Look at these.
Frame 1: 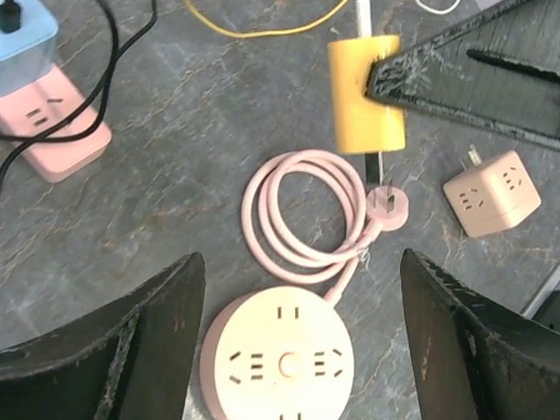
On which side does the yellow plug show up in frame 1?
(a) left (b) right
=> b
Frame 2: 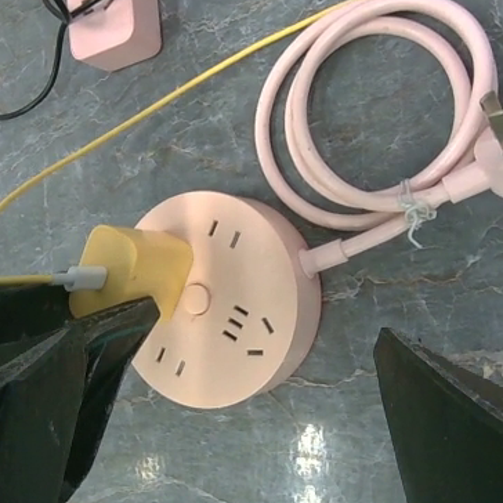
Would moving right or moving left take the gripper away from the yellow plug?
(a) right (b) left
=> a
